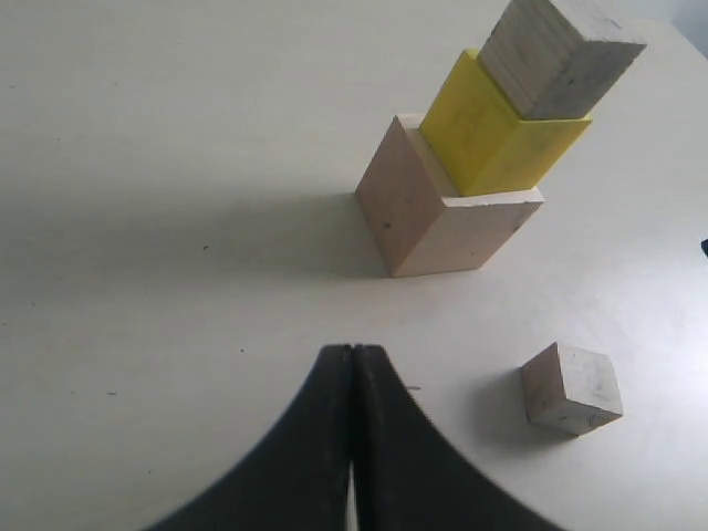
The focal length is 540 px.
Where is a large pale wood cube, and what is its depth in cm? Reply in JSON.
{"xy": [443, 221], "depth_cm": 32.8}
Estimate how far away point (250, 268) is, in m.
0.337
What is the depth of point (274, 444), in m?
0.078
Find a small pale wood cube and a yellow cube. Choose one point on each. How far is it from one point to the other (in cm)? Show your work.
Small pale wood cube: at (572, 387), depth: about 32.0 cm
Yellow cube: at (492, 133), depth: about 29.7 cm
Offset in the image plane: about 15.3 cm
Depth offset = 32.0 - 29.7 = 2.3 cm
Total distance = sqrt(offset in the image plane^2 + depth offset^2) = sqrt(15.3^2 + 2.3^2) = 15.5 cm
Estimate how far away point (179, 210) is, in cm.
34.4
